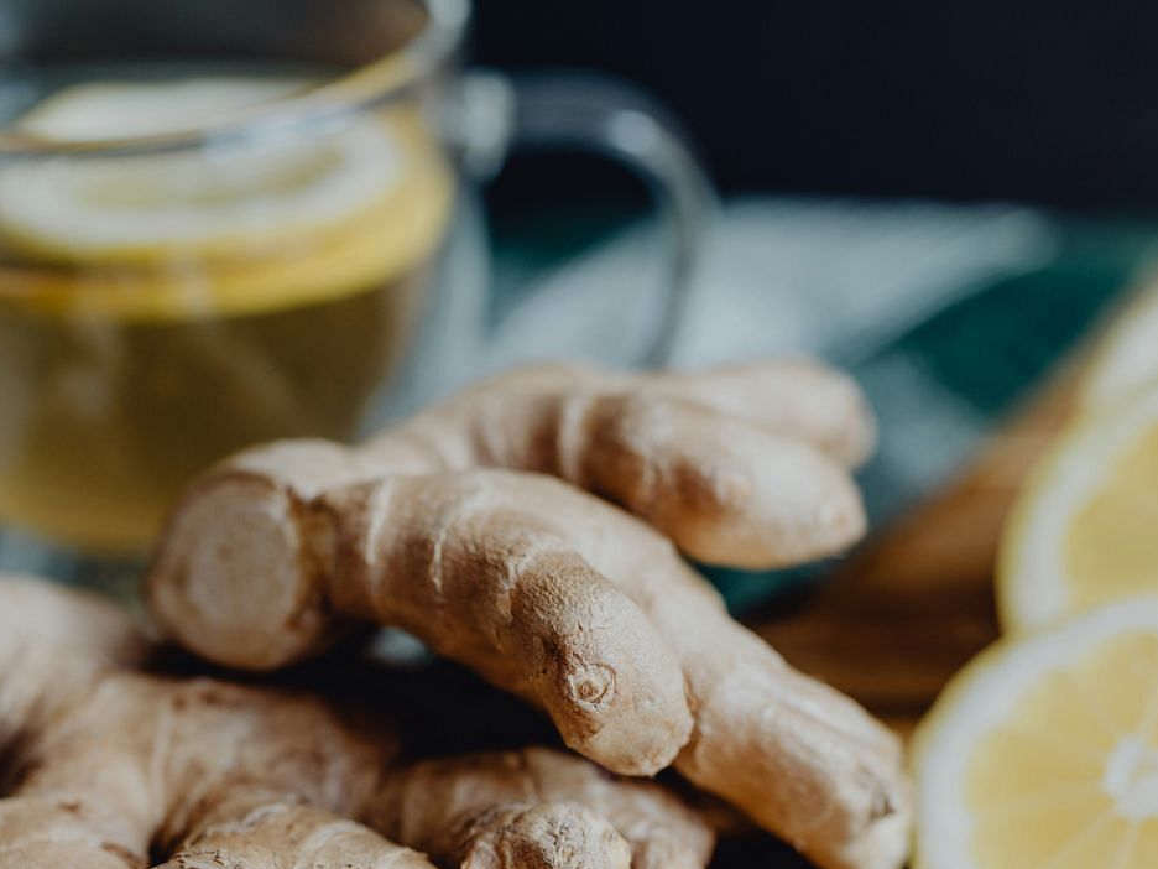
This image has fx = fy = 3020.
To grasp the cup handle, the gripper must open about 2.7 cm.
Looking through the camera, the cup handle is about 42.9 cm away.
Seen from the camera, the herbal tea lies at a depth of 38.3 cm.
